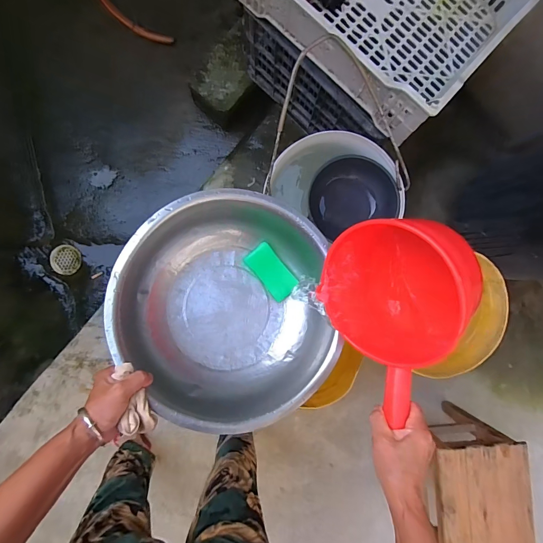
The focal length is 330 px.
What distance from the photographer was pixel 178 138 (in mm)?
1230

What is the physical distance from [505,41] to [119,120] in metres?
1.250

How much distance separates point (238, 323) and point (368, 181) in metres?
0.430

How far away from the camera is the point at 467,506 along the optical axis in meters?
0.776

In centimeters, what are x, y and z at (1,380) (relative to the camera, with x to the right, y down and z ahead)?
(-101.2, 40.7, 122.2)

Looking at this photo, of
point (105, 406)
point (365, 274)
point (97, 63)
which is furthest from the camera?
point (97, 63)

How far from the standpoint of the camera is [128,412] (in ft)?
1.380

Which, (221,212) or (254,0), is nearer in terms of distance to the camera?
(221,212)

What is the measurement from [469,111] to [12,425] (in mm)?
1825

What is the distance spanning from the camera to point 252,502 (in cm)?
56.1

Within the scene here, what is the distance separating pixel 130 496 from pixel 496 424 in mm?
1165

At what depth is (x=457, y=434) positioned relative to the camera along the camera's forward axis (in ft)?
3.105

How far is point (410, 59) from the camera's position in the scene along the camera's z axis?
75.8cm

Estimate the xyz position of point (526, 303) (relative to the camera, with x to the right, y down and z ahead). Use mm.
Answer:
(857, 108, 1098)

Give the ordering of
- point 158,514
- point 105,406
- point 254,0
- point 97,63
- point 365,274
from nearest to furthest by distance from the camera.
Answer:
point 105,406 < point 365,274 < point 254,0 < point 158,514 < point 97,63

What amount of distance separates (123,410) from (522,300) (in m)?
1.234

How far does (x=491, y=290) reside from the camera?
2.466 ft

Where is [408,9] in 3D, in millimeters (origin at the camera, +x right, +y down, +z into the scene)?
(318, -612, 761)

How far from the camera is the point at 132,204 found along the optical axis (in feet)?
4.143

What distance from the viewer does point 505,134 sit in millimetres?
1039

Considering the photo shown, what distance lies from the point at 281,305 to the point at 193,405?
0.231m

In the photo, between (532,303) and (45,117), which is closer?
(532,303)

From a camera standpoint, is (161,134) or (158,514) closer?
(158,514)
